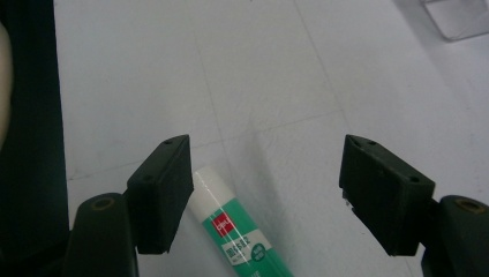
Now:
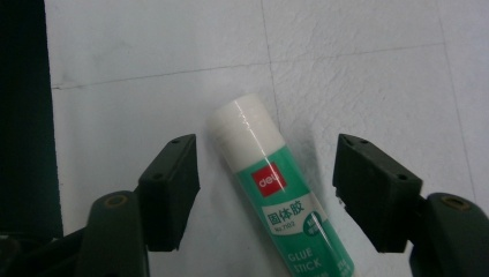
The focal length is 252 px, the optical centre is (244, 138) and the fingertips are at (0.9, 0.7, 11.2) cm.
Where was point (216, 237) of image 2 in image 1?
out of view
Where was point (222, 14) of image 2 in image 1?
[185, 112]
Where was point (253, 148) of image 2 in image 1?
[211, 202]
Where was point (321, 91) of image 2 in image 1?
[261, 155]
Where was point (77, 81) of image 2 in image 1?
[85, 172]
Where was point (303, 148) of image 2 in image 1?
[254, 199]
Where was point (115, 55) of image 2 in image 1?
[112, 150]
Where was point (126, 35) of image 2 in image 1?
[120, 135]
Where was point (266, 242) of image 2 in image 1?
out of view
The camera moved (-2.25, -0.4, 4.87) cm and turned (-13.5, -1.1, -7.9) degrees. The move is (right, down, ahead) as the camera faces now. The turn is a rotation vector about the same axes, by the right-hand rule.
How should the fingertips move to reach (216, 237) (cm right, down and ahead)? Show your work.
Match in image 1: out of view, so can't triangulate
Estimated depth ≈ 12.1 cm
Right of the camera = (x − centre x) × depth ÷ focal length = (216 − 244) × 12.1 ÷ 252 = -1.3 cm
Down from the camera = (y − centre y) × depth ÷ focal length = (237 − 138) × 12.1 ÷ 252 = 4.8 cm
Offset = (right, down, depth) − fingertips = (-1.3, 4.8, 12.1) − (0.9, 0.7, 11.2) = (-2.2, 4.1, 0.9) cm
Between the fingers? no
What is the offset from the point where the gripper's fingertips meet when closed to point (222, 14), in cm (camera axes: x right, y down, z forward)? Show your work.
Match in image 1: (185, 112)
Lens distortion: small
Without the rotation = (185, 112) rotated by (13.5, 1.1, 7.9) degrees = (195, 42)
Parallax in y = 42 − 14 = 28 px
Pixels from centre = 42 − 138 = -96 px
Depth = (focal length × move down − pixels from centre × move ahead) ÷ parallax = (252 × (-0.4) − (-96) × 4.87) ÷ 28 = (-100.8 − (-467.52)) ÷ 28 = 366.72 ÷ 28 = 13.1 cm
Right of the camera = (x − centre x) × depth ÷ focal length = (222 − 244) × 13.1 ÷ 252 = -1.1 cm
Down from the camera = (y − centre y) × depth ÷ focal length = (14 − 138) × 13.1 ÷ 252 = -6.4 cm
Offset = (right, down, depth) − fingertips = (-1.1, -6.4, 13.1) − (0.9, 0.7, 11.2) = (-2.0, -7.1, 1.9) cm
Between the fingers? no
